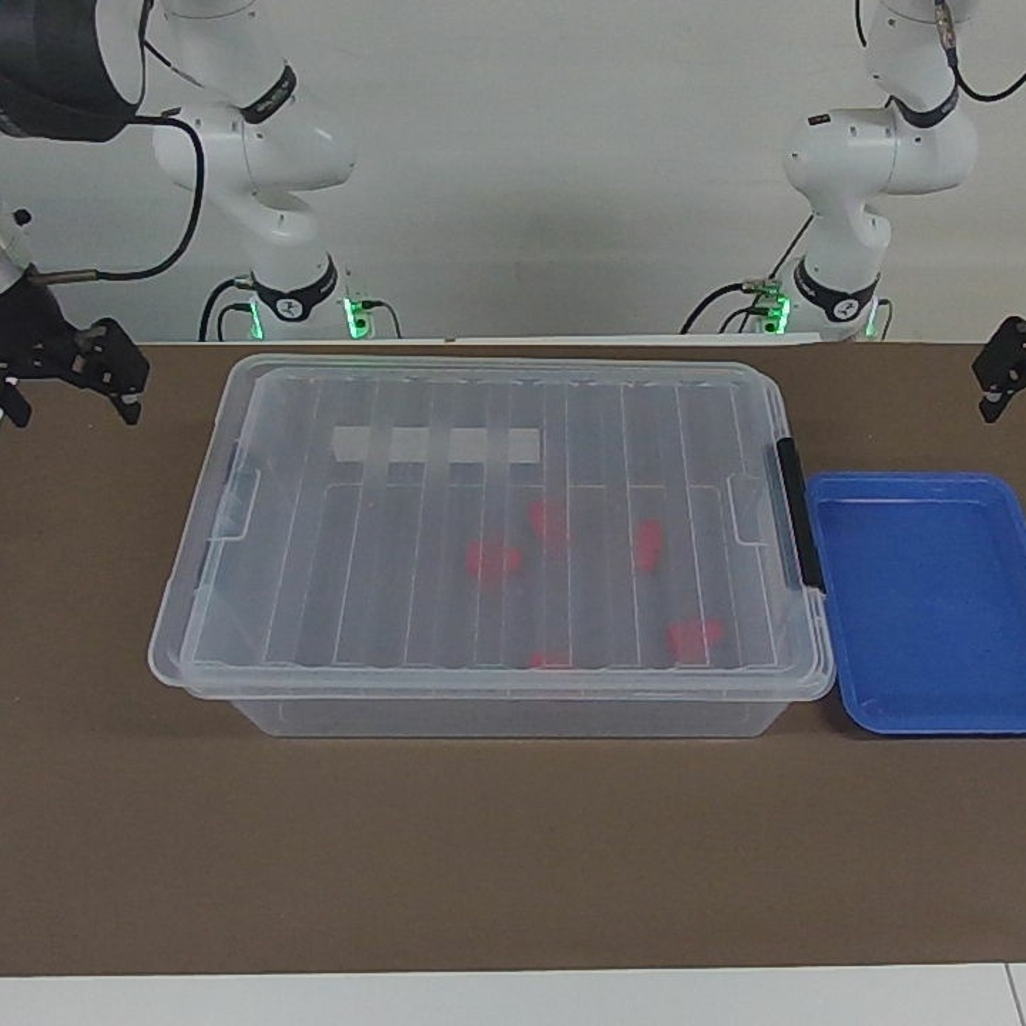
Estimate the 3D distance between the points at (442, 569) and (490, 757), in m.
0.217
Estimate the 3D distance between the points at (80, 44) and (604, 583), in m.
0.556
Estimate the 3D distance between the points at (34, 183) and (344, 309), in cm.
82.7
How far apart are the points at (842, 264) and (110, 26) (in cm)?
98.8
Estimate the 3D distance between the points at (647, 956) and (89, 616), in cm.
69.7
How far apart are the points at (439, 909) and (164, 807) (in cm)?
29.2
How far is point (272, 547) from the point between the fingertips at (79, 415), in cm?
19.9
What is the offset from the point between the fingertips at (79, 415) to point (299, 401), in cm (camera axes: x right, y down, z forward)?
12.6, -3.7, 19.7
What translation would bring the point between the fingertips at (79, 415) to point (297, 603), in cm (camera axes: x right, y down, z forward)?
16.9, 16.4, 5.0
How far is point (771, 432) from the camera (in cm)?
92.7
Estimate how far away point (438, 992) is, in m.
0.771
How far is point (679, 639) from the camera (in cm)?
79.3
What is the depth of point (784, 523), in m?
0.861
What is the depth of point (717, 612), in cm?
80.3
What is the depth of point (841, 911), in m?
0.815
